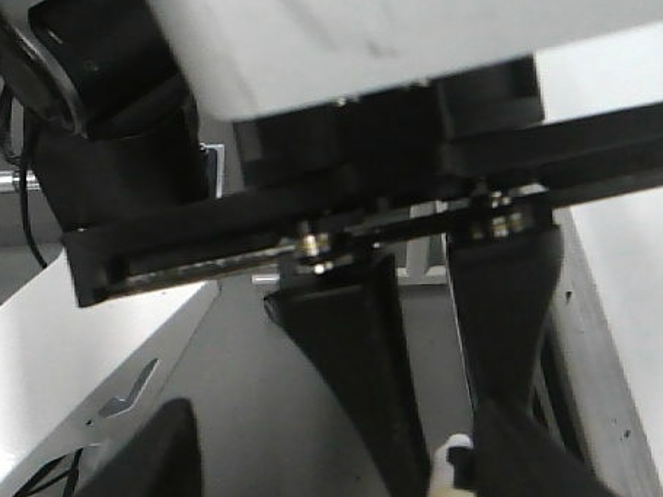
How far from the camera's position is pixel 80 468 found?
0.50 meters

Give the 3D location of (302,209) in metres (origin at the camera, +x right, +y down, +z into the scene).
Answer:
(-0.006, -0.008, 0.146)

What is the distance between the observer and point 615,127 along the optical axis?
0.15 m

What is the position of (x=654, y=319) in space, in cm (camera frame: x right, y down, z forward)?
(11.5, 2.5, 25.5)

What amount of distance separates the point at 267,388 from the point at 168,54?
1.08 metres

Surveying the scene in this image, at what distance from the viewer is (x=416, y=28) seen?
9.2 centimetres

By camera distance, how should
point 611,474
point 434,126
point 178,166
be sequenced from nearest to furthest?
point 434,126, point 611,474, point 178,166

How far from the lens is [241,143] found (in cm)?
15.3

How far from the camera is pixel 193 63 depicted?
9.4 centimetres

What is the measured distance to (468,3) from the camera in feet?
0.30

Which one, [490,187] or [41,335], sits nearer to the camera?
[490,187]

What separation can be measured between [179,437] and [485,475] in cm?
4.5

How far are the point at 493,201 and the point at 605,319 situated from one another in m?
0.15

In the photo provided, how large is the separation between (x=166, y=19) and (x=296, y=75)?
1.8cm

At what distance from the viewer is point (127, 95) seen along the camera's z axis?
12.12 inches

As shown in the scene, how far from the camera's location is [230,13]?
8.8cm

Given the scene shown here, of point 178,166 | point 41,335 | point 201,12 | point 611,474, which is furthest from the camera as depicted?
point 41,335

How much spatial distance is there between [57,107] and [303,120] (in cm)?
18.9

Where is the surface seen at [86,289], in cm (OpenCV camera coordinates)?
(-5.5, 0.9, 16.1)

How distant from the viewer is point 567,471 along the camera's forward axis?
0.278 feet

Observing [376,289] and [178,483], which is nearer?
[178,483]

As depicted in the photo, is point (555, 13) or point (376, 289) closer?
point (555, 13)

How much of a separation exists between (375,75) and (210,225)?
6.7 centimetres
